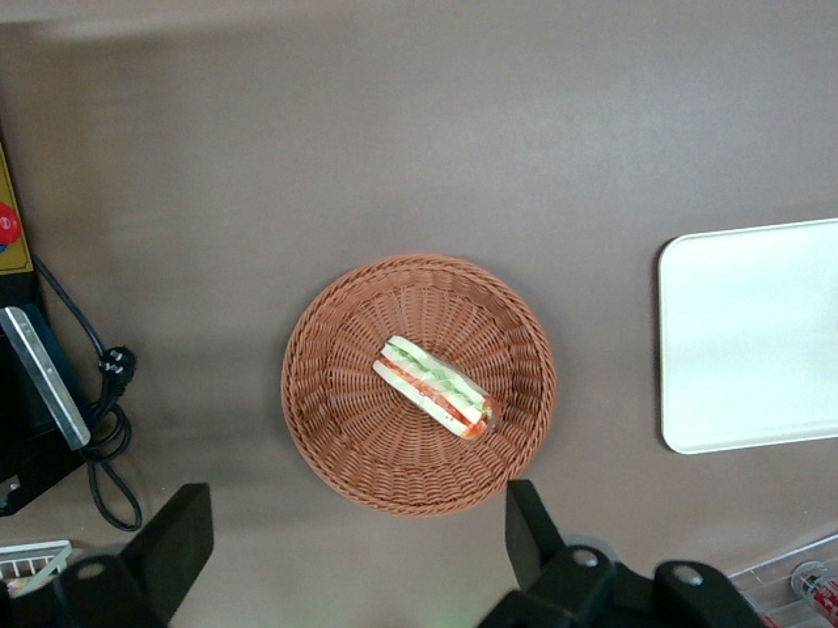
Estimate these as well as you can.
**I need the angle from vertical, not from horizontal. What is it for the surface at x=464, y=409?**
About 53 degrees

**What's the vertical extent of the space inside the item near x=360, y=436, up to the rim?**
About 1.6 inches

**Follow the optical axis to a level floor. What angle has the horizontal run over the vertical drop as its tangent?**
About 10 degrees

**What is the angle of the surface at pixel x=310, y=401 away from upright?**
About 31 degrees

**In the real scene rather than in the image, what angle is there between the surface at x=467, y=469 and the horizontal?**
About 46 degrees

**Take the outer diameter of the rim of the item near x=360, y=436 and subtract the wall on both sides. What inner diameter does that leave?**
About 10.8 inches

